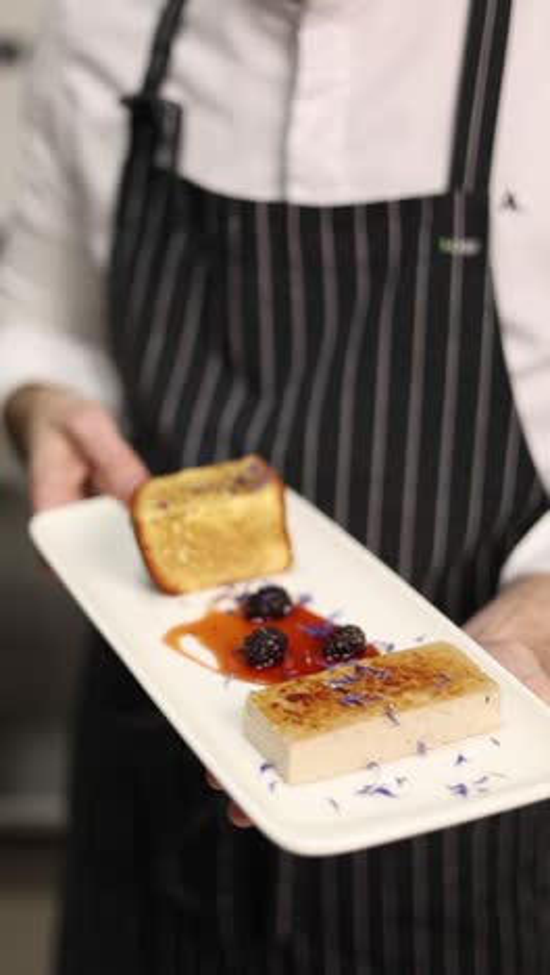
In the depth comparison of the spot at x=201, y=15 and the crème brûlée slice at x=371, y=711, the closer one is the crème brûlée slice at x=371, y=711.
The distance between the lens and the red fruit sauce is one hundred nine centimetres.
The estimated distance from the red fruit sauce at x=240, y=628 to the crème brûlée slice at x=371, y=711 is fourteen centimetres.
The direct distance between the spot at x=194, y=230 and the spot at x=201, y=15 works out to eleven centimetres.
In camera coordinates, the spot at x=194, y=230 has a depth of one hundred twenty-four centimetres.
